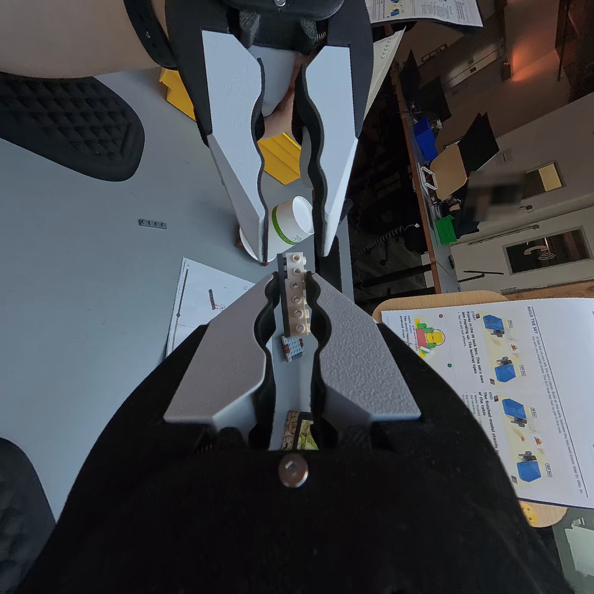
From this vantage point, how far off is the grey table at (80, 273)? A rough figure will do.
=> approximately 0.27 m
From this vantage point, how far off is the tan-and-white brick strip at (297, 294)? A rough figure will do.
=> approximately 0.14 m
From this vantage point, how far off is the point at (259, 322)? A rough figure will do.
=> approximately 0.10 m
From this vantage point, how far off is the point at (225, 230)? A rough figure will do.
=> approximately 0.43 m
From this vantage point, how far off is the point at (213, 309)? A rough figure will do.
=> approximately 0.38 m
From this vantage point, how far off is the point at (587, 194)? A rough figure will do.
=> approximately 3.34 m
